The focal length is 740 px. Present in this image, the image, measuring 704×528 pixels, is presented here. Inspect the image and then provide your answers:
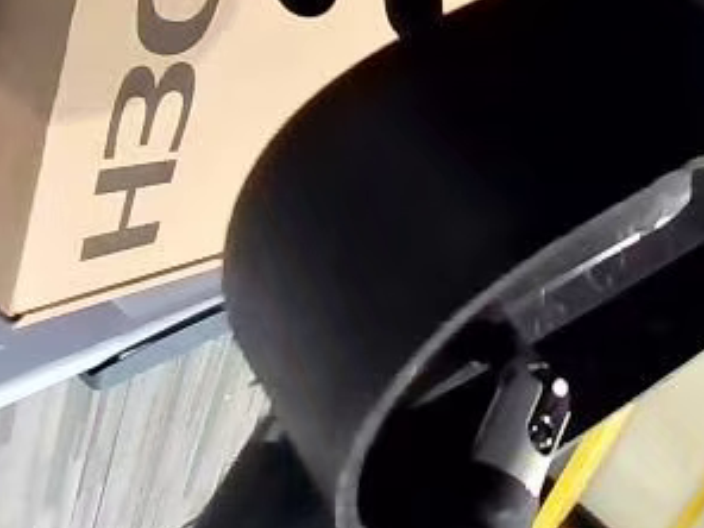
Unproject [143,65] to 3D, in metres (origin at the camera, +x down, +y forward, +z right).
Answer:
(-0.087, 0.340, -0.088)

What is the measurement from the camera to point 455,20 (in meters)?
0.12

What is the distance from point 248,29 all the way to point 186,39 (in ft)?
0.10

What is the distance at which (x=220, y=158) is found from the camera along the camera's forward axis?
40.8 centimetres

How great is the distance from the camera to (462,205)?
11.1 centimetres

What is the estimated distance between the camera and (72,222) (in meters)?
0.37

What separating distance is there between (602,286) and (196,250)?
25.7 centimetres

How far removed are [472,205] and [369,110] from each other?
28 mm

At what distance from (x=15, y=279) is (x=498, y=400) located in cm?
24.8

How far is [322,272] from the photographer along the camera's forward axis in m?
0.13

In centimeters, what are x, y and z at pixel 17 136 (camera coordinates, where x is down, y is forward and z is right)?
(-5.6, 34.9, -13.9)

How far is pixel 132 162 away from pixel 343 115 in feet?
0.86

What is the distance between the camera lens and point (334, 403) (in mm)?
124

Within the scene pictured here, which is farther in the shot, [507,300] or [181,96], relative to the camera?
[181,96]

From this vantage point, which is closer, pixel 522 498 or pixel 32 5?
pixel 522 498

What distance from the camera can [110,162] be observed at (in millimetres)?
365

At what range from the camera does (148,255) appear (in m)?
0.42

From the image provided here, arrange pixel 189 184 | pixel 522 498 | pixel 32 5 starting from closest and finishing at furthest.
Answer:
1. pixel 522 498
2. pixel 32 5
3. pixel 189 184

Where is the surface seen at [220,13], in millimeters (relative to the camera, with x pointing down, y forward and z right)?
(-113, 344, -58)

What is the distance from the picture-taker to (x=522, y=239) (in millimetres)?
105

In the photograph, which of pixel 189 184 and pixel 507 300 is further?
pixel 189 184

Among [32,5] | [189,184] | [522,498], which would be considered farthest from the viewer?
[189,184]

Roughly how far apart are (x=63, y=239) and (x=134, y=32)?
105mm
